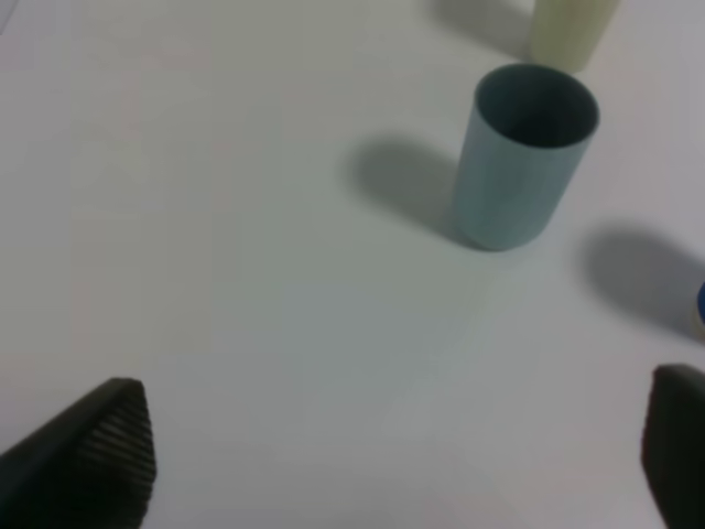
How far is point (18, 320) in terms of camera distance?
368mm

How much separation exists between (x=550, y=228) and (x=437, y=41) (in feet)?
0.699

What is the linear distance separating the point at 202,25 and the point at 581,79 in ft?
1.016

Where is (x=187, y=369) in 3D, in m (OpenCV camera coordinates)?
(-0.086, 0.057, 0.353)

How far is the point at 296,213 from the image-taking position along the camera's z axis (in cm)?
43.1

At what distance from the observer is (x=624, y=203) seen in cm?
45.2

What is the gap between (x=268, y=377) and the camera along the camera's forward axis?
13.87 inches

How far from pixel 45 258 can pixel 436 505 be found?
0.856ft

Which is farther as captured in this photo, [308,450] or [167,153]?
[167,153]

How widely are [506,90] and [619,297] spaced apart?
139 mm

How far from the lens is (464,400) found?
349mm

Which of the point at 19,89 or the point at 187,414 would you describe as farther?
the point at 19,89

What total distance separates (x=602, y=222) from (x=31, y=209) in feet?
1.191

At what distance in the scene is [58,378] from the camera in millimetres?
346

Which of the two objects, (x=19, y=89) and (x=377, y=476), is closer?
(x=377, y=476)

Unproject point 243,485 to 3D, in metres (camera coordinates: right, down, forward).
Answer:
(-0.050, 0.105, 0.315)

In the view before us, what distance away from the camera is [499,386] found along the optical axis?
1.167 ft

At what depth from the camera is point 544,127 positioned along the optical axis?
1.324 feet

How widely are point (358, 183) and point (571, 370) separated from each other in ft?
0.596

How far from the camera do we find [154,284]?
15.28 inches

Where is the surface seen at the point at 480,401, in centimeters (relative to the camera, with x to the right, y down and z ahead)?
(6.7, 7.3, 34.9)
